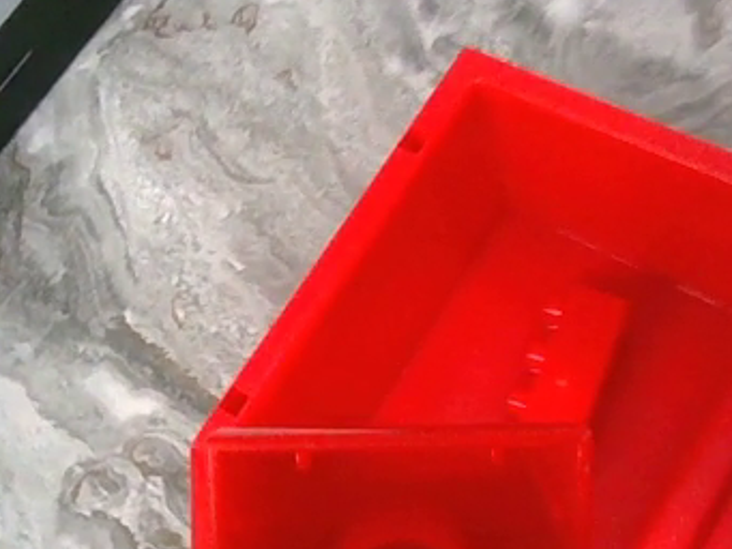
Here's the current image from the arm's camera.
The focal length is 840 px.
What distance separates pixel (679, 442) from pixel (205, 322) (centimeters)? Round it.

Estimated: 18 centimeters.

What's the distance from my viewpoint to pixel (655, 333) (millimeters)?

Maybe 278 millimeters.

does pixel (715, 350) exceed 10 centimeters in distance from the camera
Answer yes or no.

yes

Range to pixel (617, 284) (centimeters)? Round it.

Estimated at 29 centimeters.

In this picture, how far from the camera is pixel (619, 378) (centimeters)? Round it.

About 28 centimeters from the camera.

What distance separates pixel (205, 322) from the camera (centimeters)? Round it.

That's 33 centimeters.

